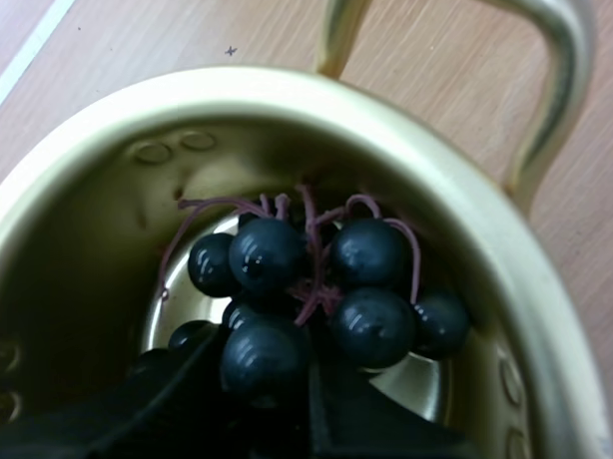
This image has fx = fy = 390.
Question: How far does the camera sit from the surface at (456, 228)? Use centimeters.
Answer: 7.3 cm, roughly.

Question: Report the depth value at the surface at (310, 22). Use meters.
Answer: The camera is 0.169 m from the surface at (310, 22).

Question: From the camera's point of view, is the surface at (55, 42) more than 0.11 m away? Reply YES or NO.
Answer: YES

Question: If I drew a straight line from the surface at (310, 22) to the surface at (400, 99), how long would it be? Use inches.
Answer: ~2.1 in

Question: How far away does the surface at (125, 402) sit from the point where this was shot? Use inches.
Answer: Around 2.7 in.

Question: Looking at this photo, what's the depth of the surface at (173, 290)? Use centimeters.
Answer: The camera is 16.5 cm from the surface at (173, 290).

